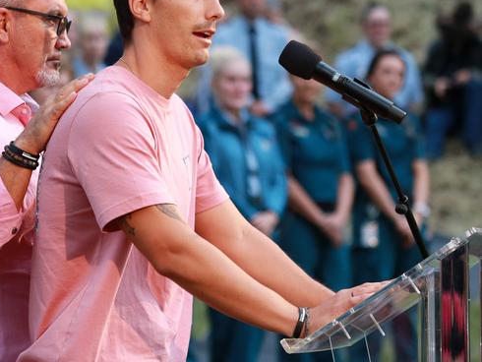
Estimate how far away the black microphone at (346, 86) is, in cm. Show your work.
Edge pixels: (283, 49), (402, 121)
Real span across the view ≈ 39.2 cm
Apparent span = √((402 − 283)² + (121 − 49)²) = 139 px
Focal length ≈ 2540 px
Depth = focal length × real span / apparent span = 2540 × 39.2 / 139 = 716.3 cm
